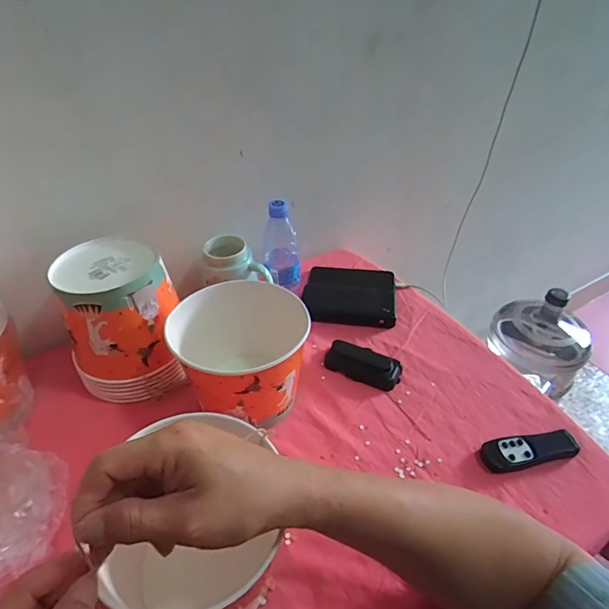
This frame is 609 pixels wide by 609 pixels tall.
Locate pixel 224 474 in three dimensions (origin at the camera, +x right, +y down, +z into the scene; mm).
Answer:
(-50, 107, 267)

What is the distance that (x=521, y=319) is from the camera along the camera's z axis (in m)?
1.310

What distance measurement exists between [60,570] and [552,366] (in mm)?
1272

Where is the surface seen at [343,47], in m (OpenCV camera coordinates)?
(0.062, -0.411, 0.682)

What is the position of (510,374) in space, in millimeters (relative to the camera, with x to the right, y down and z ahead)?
(300, 102, 620)

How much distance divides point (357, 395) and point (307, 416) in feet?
0.258

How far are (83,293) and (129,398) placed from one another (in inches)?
6.41

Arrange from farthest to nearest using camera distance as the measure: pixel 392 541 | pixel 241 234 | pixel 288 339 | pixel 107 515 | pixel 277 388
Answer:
pixel 241 234 → pixel 288 339 → pixel 277 388 → pixel 392 541 → pixel 107 515

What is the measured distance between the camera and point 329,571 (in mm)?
425

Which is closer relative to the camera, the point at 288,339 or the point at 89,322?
the point at 89,322

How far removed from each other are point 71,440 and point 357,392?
380mm

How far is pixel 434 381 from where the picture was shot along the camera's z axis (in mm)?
606

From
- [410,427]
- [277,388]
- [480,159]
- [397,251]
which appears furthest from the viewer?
[397,251]

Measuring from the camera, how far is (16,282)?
0.539m

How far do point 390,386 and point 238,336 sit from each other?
0.736 feet

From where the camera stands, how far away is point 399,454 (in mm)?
520

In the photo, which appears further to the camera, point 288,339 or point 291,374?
point 288,339

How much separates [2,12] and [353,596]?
0.681 metres

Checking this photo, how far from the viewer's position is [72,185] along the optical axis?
539 millimetres

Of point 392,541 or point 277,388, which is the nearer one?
point 392,541

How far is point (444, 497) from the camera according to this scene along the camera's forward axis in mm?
353

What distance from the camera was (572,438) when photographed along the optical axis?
52.8cm

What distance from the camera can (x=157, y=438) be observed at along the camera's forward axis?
26.8 cm
